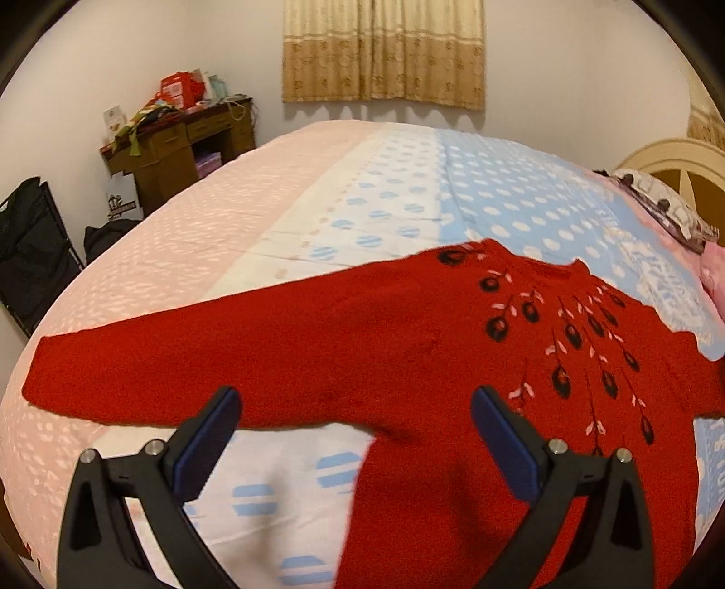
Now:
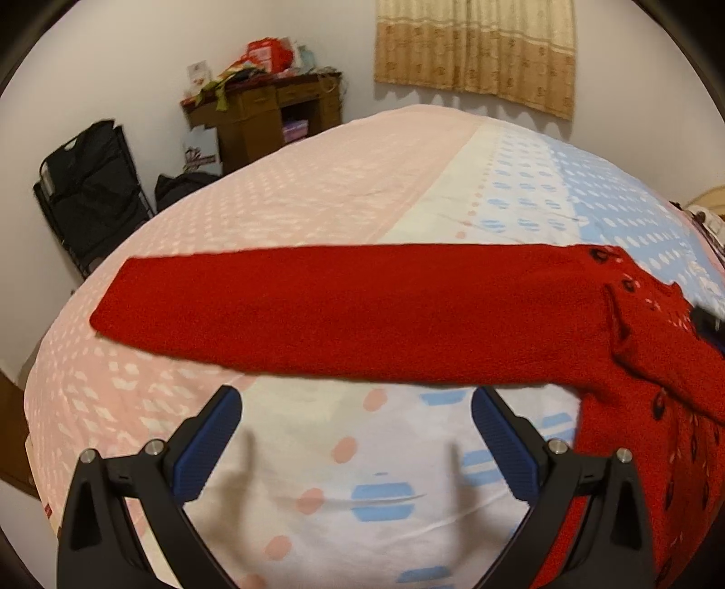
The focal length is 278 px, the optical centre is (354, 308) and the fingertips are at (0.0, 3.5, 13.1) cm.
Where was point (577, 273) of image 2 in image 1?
[408, 287]
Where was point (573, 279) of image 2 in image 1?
[396, 296]
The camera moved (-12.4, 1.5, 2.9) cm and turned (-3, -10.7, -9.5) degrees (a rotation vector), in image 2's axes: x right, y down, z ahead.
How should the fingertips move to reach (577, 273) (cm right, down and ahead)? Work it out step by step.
Same point in image 1: (408, 287)
Lens distortion: too large to triangulate
Estimated depth ≈ 19.3 cm
Right of the camera ≈ 20.6 cm
Down from the camera ≈ -3.3 cm
From the fingertips = (right, down, depth) - fingertips = (20.6, -3.3, 19.3) - (0.0, 3.5, 13.1) = (20.6, -6.8, 6.2) cm
Between the fingers? no
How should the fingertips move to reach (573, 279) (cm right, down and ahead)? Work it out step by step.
Same point in image 1: (396, 296)
Lens distortion: too large to triangulate
Estimated depth ≈ 18.8 cm
Right of the camera ≈ 19.3 cm
Down from the camera ≈ -2.6 cm
From the fingertips = (right, down, depth) - fingertips = (19.3, -2.6, 18.8) - (0.0, 3.5, 13.1) = (19.3, -6.1, 5.7) cm
Between the fingers? no
